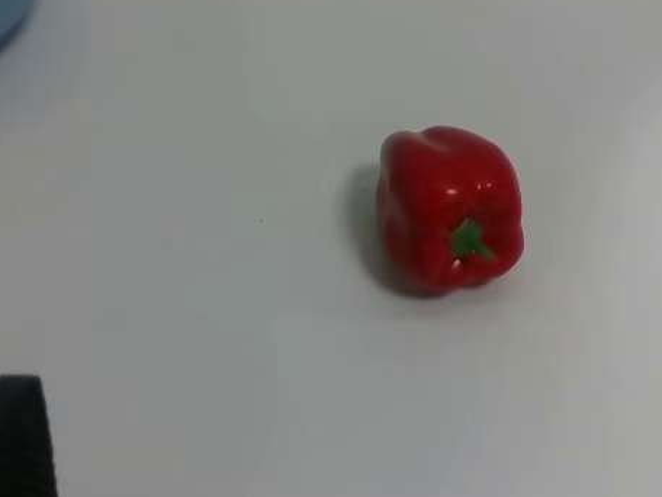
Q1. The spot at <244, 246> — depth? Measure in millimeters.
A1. 473 mm.

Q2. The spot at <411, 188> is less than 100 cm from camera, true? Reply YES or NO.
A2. YES.

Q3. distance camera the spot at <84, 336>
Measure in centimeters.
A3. 44.1 cm.

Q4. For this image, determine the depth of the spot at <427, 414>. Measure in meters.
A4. 0.412 m.

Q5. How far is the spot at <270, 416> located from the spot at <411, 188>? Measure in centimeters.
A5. 12.7 cm.

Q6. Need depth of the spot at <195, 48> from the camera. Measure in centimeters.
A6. 56.9 cm.

